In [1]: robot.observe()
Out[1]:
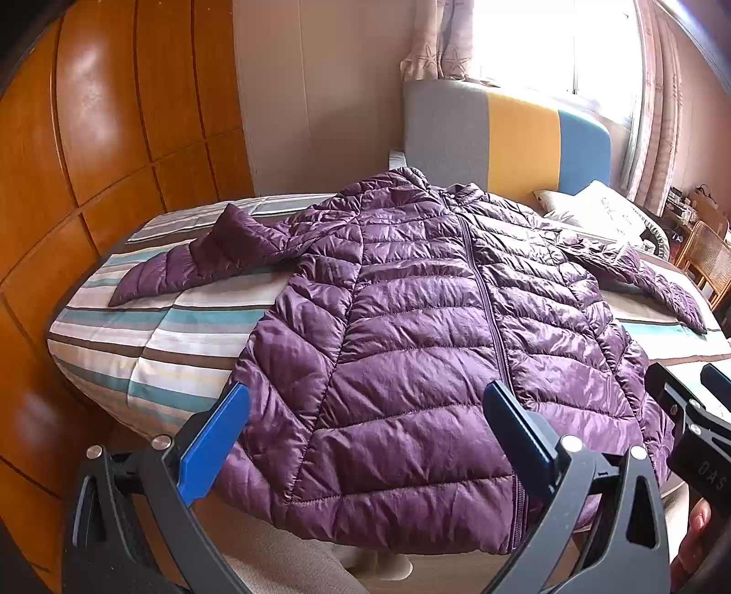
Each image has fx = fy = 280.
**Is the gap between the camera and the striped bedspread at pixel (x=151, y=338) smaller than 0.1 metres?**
no

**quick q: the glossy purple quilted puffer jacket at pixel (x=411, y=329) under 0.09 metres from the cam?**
no

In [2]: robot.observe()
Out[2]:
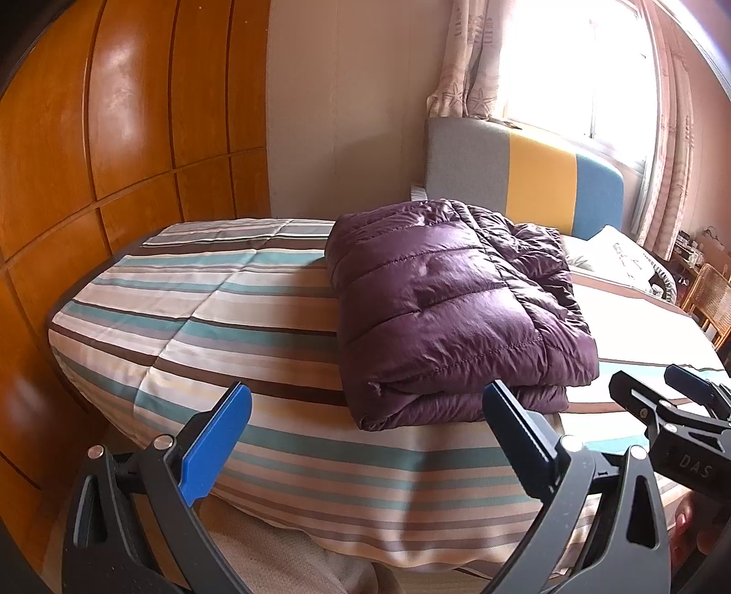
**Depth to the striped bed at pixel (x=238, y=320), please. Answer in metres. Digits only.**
0.357

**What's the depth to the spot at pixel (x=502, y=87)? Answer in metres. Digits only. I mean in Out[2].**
0.907

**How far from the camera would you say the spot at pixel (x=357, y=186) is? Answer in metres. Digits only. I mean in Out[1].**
0.425

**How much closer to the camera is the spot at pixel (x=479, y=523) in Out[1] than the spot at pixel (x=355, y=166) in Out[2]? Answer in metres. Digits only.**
1.297

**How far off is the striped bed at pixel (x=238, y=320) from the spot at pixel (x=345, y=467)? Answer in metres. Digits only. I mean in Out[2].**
0.251

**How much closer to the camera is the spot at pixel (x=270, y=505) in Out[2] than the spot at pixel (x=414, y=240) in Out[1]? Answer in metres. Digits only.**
0.153

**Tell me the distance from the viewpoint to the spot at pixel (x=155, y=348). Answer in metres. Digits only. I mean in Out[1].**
0.237

